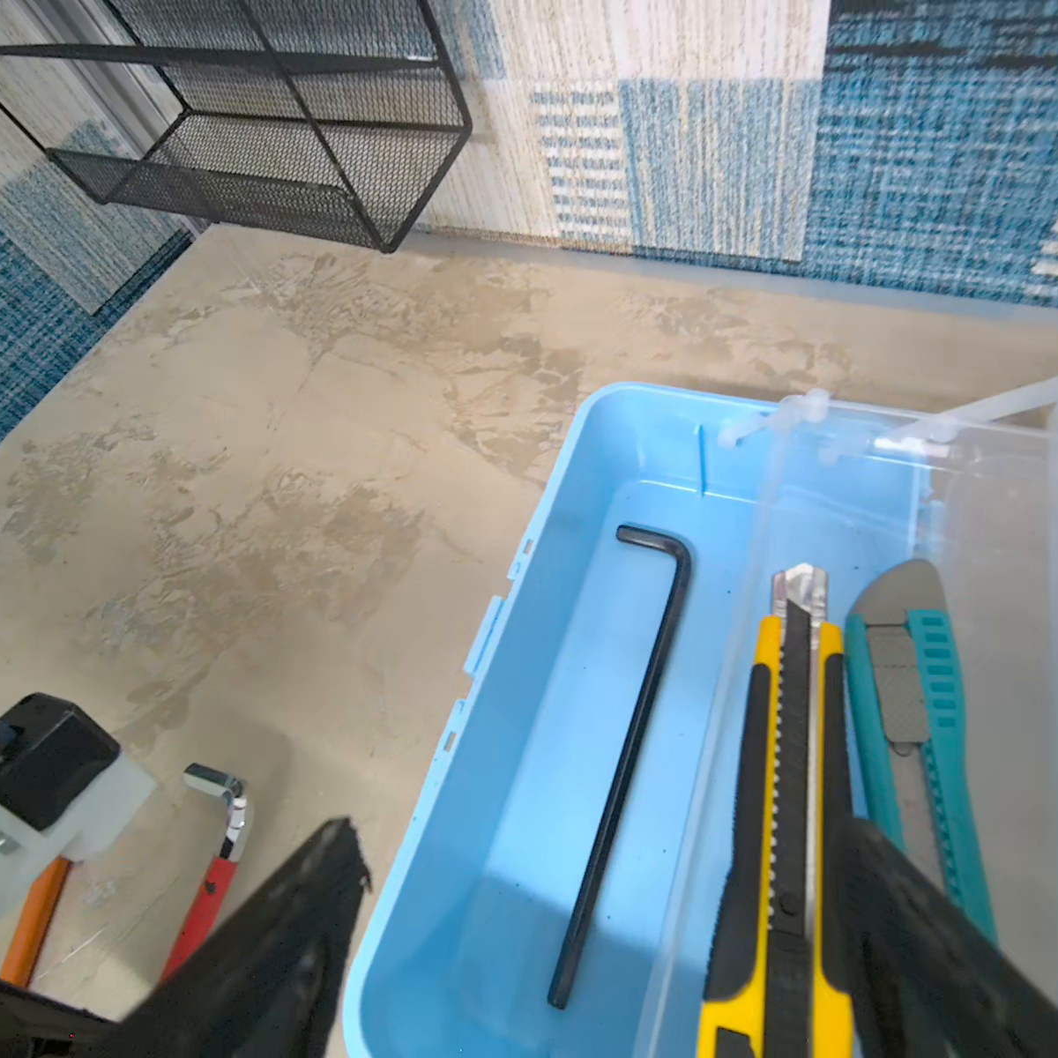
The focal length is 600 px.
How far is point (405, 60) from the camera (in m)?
0.40
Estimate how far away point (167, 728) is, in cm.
33.9
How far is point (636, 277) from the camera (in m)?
0.45
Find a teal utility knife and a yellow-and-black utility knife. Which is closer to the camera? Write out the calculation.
Teal utility knife: at (901, 648), depth ≈ 19.3 cm
Yellow-and-black utility knife: at (778, 1004), depth ≈ 15.5 cm
Depths: 15.5 < 19.3
Closer to the camera: yellow-and-black utility knife
